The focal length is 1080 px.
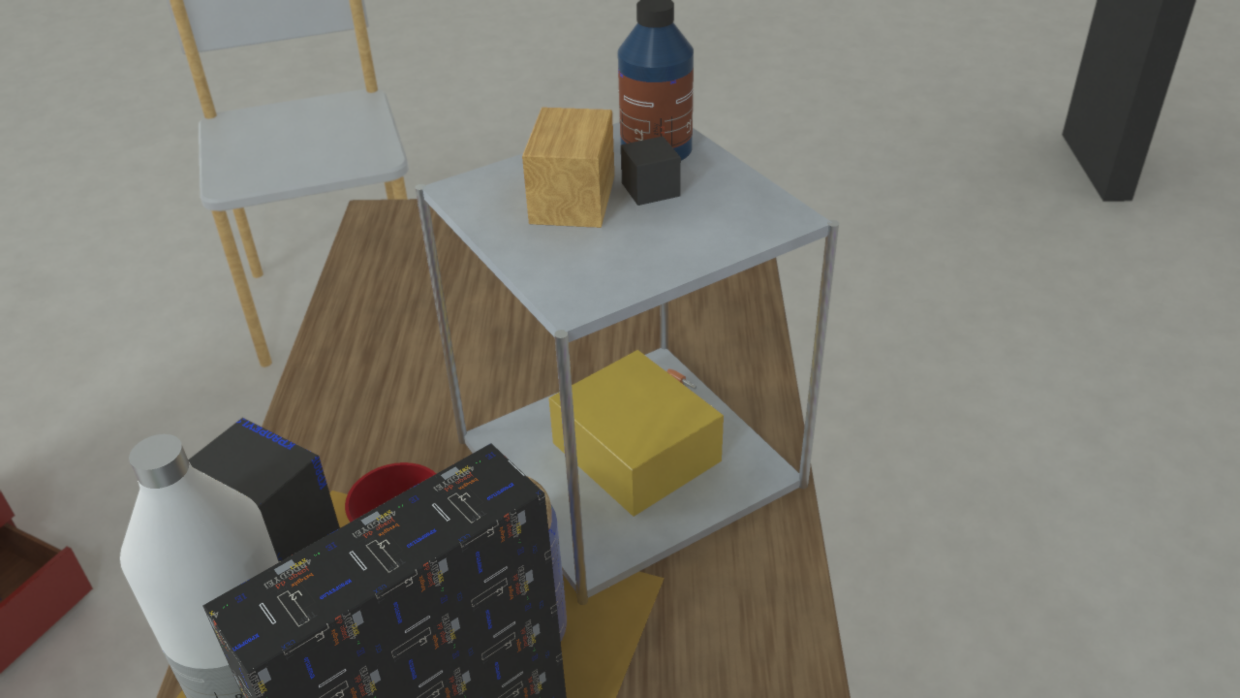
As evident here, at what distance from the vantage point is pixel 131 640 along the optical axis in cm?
196.6

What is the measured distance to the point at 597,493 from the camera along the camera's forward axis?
1.012 meters

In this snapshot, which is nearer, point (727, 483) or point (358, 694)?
point (358, 694)

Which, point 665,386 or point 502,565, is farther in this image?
point 665,386

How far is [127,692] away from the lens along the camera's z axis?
6.175 feet

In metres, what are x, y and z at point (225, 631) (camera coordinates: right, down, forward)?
(-0.211, 0.151, 0.578)

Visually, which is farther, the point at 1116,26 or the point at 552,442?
the point at 1116,26

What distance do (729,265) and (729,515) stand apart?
0.935 ft

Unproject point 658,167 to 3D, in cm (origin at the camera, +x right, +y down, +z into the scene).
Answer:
(3.0, -14.3, 84.9)

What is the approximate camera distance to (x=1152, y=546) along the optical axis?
81.33 inches

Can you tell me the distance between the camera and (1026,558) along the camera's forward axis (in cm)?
205.1

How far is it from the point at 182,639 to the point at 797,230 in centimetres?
51.9

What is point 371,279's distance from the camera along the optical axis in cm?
130.6

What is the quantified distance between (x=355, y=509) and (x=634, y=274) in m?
0.333

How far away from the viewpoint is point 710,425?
3.263ft

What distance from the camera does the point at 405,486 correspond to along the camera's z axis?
37.76 inches

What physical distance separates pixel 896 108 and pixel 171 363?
2.287 m
